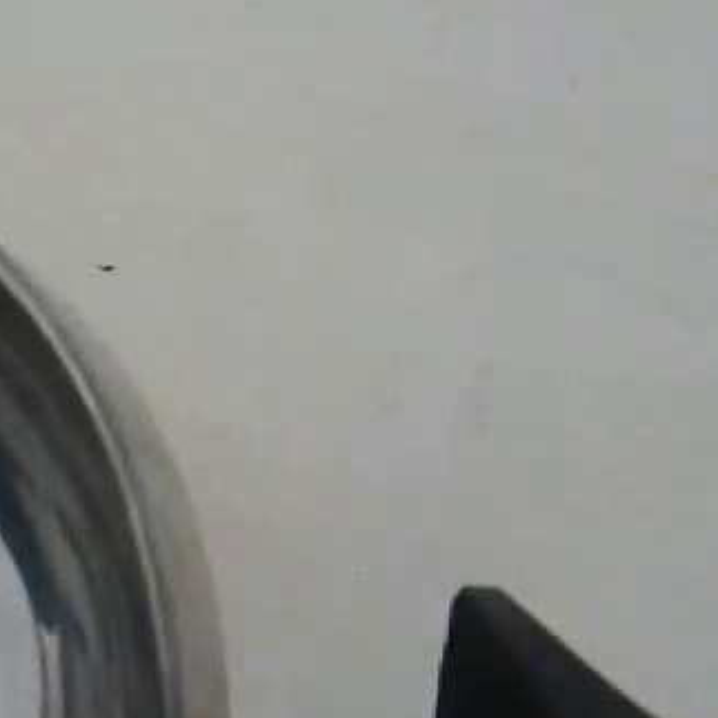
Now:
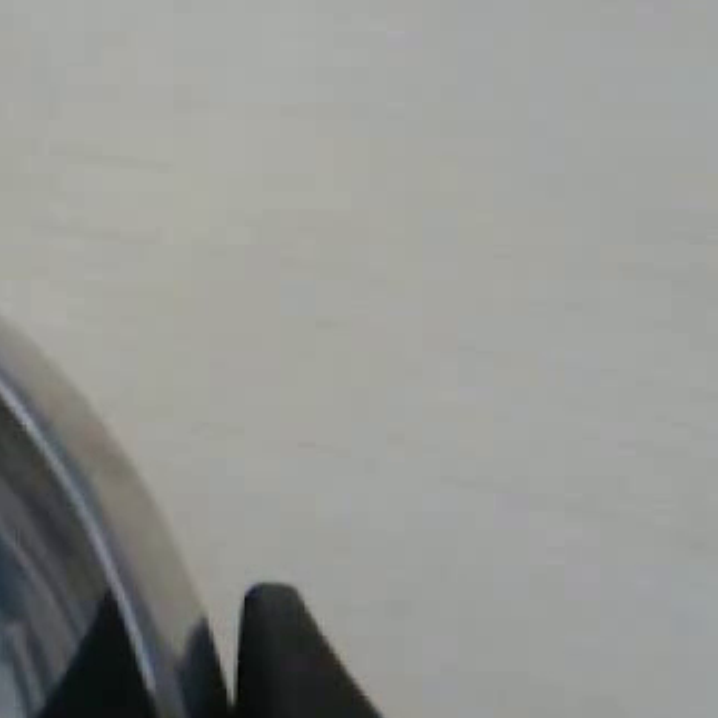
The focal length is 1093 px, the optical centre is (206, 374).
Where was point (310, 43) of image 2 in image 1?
out of view
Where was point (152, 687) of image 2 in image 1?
on the gripper
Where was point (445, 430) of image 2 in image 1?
out of view
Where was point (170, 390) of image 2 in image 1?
out of view
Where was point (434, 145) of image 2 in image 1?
out of view
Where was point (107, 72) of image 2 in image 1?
out of view
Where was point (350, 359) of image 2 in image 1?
out of view
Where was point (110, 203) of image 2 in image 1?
out of view
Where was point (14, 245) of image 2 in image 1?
out of view
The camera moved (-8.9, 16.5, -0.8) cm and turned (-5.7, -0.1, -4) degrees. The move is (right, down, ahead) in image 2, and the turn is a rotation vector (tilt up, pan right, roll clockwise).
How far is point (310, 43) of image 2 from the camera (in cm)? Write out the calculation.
Match in image 1: out of view, so can't triangulate
Depth by eye ≈ 17.9 cm
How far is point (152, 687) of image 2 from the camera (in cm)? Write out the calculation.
Match in image 1: it moves with the camera, so can't triangulate
Depth by eye ≈ 9.3 cm
